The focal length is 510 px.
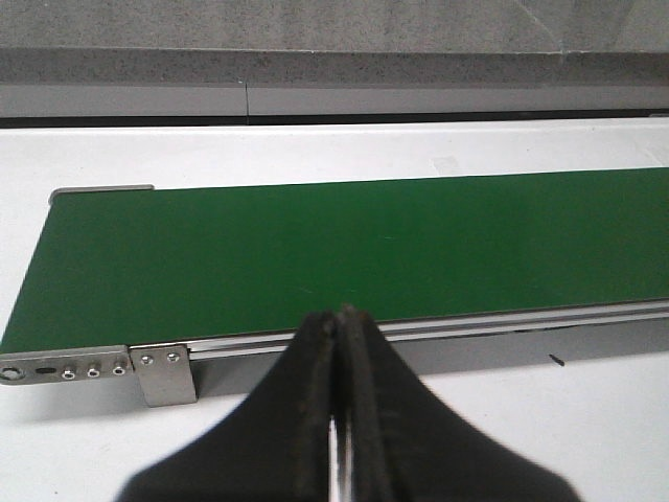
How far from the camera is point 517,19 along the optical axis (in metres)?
0.687

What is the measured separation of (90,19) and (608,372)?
2.037ft

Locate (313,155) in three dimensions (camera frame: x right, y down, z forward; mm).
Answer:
(-26, -87, 598)

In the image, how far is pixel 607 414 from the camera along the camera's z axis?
386mm

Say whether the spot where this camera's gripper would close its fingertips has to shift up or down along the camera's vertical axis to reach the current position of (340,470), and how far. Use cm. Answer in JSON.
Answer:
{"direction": "down", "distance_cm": 10.4}

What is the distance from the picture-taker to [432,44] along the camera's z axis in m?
0.611

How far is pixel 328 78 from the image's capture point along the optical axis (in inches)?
23.51

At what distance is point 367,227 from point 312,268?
0.064 meters

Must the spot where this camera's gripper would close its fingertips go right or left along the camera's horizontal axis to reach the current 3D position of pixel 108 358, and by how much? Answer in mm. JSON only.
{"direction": "left", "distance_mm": 137}

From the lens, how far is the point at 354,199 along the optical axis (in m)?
0.438

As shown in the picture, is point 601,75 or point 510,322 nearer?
point 510,322

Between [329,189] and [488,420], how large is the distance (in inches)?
8.63

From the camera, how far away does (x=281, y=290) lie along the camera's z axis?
1.176ft

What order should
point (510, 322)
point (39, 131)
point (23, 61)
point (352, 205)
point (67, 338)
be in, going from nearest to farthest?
1. point (67, 338)
2. point (510, 322)
3. point (352, 205)
4. point (23, 61)
5. point (39, 131)

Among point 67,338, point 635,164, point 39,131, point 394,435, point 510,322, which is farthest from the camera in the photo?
point 635,164

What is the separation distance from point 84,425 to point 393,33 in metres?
0.517

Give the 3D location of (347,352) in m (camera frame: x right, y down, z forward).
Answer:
(0.002, 0.022, 0.093)

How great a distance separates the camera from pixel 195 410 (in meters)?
0.365

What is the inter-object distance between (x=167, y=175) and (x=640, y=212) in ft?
1.498

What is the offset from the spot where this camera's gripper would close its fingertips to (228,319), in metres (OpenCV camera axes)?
(-0.069, 0.025, 0.221)

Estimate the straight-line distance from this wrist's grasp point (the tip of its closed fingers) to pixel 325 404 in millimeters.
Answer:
42

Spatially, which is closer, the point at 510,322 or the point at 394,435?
the point at 394,435

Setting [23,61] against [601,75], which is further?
[601,75]

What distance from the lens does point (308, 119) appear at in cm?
63.7

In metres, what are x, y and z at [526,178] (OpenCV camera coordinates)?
(0.176, -0.048, 0.477)

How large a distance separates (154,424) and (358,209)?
22.0cm

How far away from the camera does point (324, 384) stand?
8.0cm
